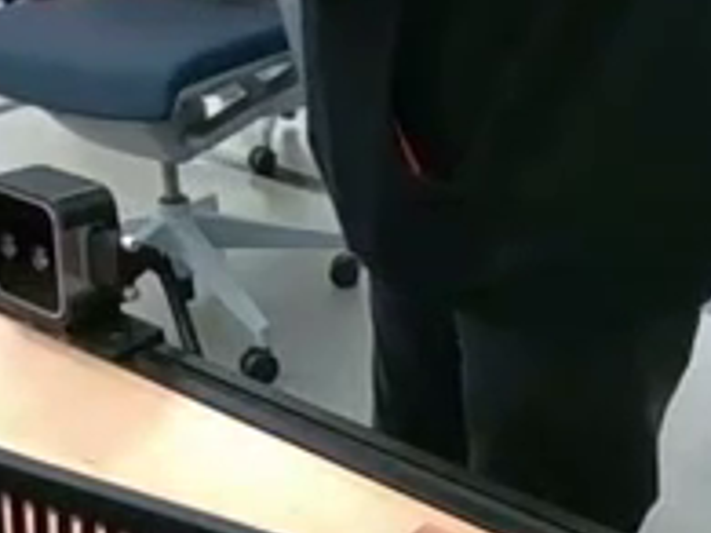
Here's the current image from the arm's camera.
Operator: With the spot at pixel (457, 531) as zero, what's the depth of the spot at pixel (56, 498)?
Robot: -0.051 metres
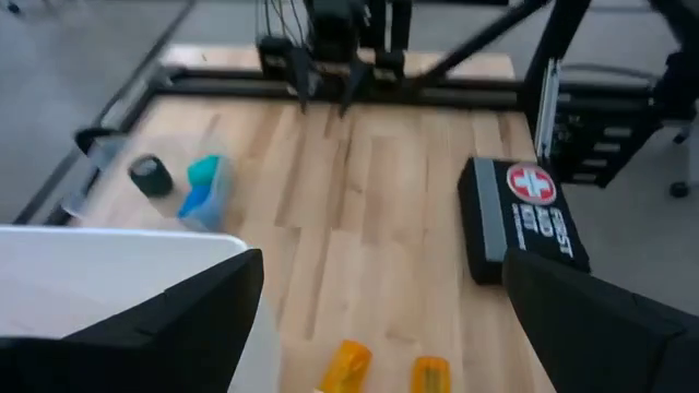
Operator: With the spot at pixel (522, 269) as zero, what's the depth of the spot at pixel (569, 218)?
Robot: 0.332 metres
